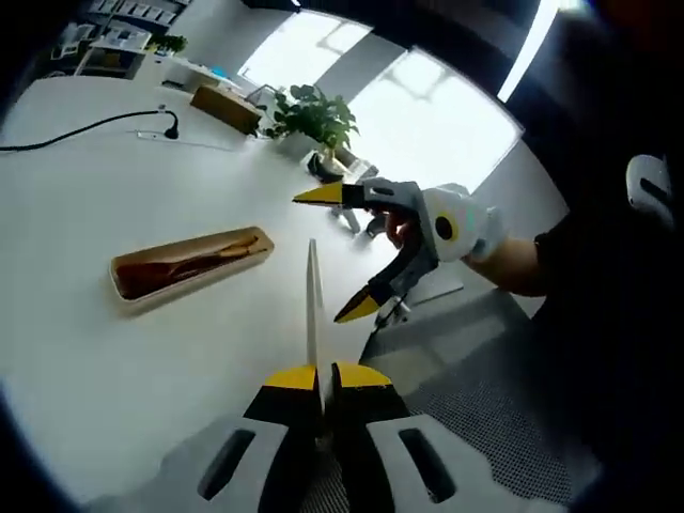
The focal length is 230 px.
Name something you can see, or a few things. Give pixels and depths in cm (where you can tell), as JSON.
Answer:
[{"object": "cutlery case", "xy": [190, 266], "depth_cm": 21.3}, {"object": "white worktop", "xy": [128, 182]}]

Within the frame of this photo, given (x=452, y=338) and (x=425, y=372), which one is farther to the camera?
(x=452, y=338)

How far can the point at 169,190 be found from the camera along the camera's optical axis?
0.271 metres

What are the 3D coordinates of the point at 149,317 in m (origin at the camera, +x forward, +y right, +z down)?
(0.150, -0.170, 0.054)

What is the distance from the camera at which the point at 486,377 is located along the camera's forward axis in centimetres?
19.3

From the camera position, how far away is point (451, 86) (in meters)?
1.874

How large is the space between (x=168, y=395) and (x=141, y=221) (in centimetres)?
20.6

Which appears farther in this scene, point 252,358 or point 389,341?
point 389,341

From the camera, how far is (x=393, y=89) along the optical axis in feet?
7.047

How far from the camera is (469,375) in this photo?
0.213 m

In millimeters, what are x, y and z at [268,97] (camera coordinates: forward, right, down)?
(2477, -918, -2253)

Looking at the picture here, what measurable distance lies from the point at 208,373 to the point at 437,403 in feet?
0.804

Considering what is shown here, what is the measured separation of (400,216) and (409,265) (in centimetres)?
5.7

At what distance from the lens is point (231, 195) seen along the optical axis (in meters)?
0.394

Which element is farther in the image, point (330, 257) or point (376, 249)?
point (376, 249)

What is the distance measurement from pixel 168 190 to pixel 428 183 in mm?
2521

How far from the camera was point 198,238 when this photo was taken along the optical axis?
234mm

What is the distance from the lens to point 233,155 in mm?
529
